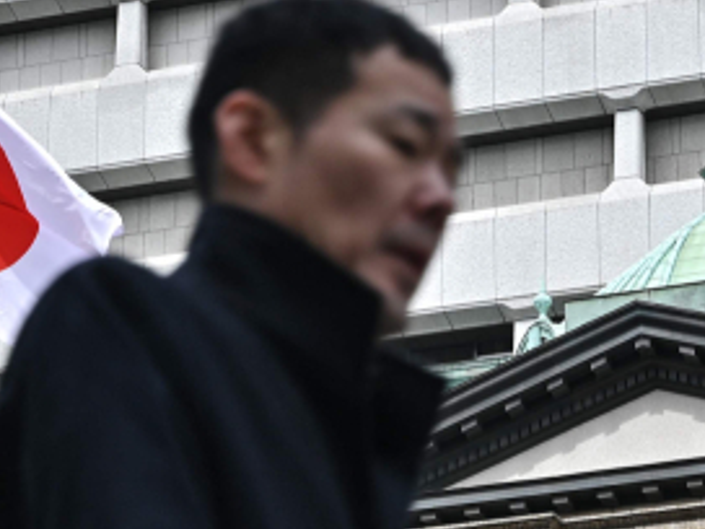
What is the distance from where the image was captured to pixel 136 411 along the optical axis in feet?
11.9

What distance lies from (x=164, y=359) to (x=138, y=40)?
7255 cm

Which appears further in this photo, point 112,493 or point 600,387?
point 600,387

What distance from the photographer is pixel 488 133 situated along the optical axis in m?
72.3

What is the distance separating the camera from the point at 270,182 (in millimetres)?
3886

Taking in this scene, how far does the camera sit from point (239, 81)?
153 inches

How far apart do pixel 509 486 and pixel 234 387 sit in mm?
30551

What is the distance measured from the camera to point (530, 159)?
72352 millimetres

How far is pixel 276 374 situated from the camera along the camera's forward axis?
12.6 feet

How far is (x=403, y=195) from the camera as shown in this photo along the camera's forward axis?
387 cm

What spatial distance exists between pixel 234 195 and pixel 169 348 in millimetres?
244

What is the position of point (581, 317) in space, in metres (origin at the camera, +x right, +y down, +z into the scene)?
(2.61, 0.61, 41.24)

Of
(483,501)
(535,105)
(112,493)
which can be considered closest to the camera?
(112,493)

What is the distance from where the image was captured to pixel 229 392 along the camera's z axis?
376cm

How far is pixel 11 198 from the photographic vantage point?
28.0 meters

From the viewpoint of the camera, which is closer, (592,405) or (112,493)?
(112,493)

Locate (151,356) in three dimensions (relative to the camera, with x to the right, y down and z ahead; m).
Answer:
(-0.21, 0.09, 3.72)

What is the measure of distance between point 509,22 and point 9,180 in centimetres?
4417

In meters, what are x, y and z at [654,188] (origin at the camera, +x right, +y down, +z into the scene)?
(5.79, -1.47, 69.38)

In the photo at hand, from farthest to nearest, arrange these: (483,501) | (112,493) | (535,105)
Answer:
1. (535,105)
2. (483,501)
3. (112,493)

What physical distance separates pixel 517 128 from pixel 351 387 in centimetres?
6805

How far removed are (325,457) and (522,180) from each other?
6835 cm

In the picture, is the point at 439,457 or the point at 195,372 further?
the point at 439,457
